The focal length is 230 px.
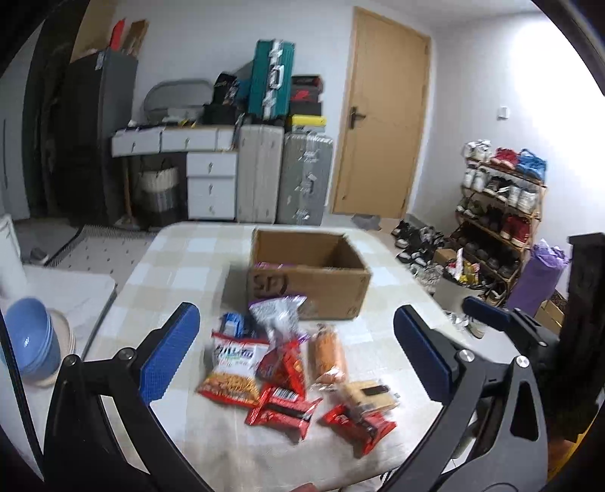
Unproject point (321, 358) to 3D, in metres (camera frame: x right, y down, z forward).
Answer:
(0.041, 0.205, 0.355)

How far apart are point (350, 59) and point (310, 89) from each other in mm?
726

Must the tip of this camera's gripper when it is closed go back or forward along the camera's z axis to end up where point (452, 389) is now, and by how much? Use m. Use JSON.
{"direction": "back", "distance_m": 0.079}

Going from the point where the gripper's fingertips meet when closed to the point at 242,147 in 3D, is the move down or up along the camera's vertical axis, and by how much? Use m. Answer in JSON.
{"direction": "up", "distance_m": 0.736}

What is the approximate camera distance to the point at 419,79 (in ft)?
6.534

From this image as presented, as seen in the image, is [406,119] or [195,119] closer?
[195,119]

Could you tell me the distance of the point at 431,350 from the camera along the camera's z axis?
68 millimetres

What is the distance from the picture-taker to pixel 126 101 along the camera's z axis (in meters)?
1.449

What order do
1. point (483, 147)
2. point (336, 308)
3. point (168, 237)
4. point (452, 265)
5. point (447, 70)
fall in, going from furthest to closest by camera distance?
point (447, 70)
point (483, 147)
point (452, 265)
point (168, 237)
point (336, 308)

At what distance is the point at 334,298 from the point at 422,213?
2.685 metres

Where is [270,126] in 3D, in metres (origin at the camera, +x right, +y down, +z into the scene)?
(-0.216, -0.889, 1.694)

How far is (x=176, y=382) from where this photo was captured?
0.284 m

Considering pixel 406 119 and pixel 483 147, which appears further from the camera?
pixel 406 119

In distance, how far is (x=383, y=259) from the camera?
74.4 centimetres

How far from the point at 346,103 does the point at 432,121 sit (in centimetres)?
115.3

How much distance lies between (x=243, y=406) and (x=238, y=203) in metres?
1.760

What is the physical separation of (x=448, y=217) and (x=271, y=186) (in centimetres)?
192.5

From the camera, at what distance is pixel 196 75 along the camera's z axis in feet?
5.576

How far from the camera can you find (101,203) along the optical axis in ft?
4.876

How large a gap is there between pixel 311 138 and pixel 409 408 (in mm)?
1827

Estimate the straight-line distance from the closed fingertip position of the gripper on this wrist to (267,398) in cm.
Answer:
25.1

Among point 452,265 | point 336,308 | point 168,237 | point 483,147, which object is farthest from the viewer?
point 483,147

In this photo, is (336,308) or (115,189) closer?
(336,308)

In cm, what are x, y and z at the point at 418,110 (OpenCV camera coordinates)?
(145.2, -152.0, 219.8)

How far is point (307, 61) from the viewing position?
5.896 ft

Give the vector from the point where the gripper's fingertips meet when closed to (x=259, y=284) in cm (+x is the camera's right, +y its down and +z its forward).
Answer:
(-7.3, 5.7, 31.1)

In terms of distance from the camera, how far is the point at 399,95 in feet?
6.838
